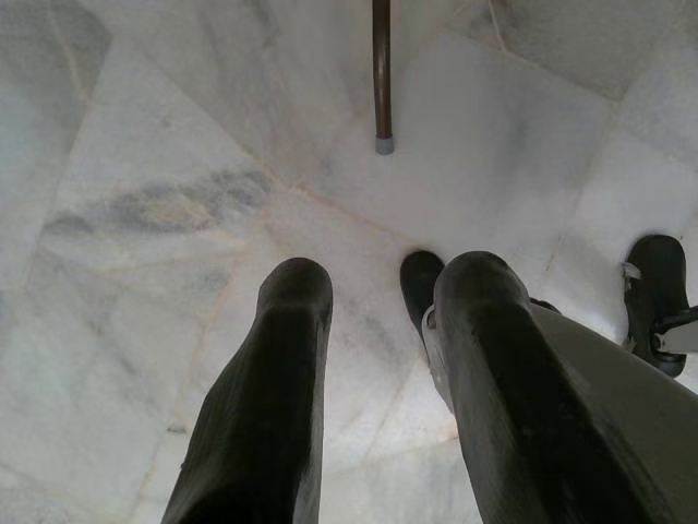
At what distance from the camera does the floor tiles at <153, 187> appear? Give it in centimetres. The depth is 59.7cm.
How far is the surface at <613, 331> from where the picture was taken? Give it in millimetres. The surface at <613, 331> sits about 563mm away.
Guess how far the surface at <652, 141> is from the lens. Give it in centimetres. Estimated at 54.2cm.
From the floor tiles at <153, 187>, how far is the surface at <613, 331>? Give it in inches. Estimated: 24.8in.
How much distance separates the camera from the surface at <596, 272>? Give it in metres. I'd estimate 0.560m.
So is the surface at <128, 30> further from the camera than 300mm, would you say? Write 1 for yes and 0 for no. 1
